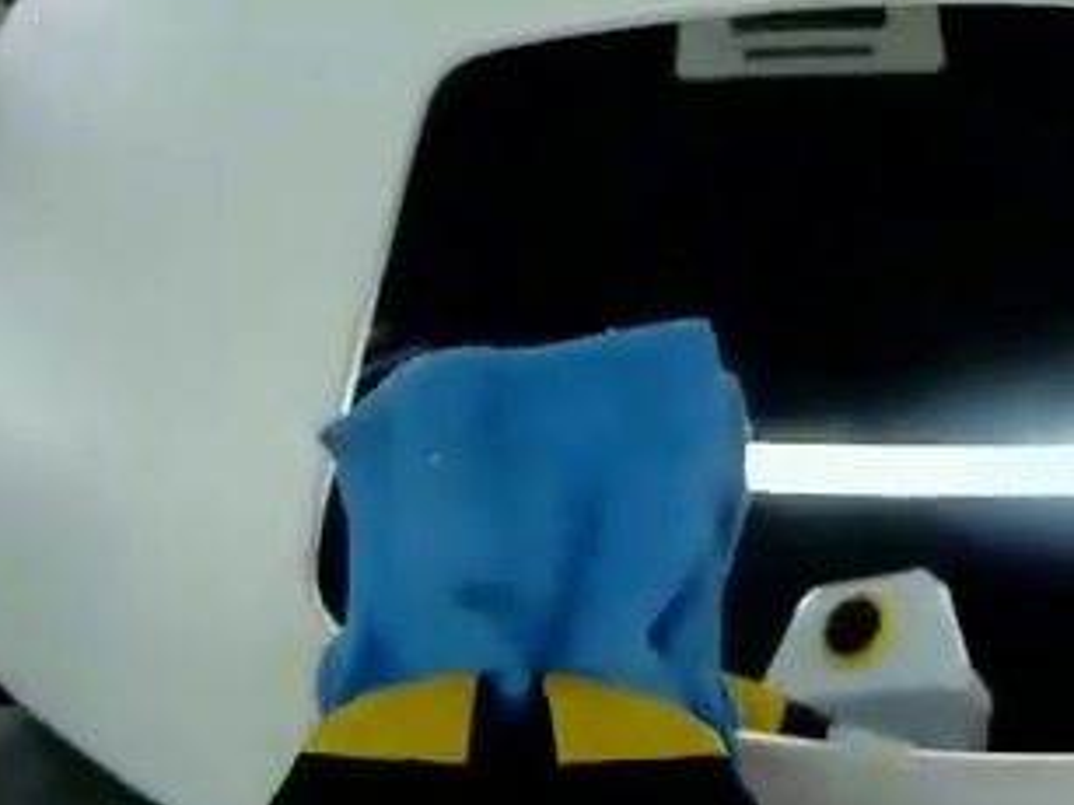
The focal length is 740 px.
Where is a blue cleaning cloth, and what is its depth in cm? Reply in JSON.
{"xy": [547, 498], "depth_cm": 11.1}
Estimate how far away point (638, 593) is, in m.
0.104
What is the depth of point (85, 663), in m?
0.203
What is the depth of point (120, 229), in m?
0.284
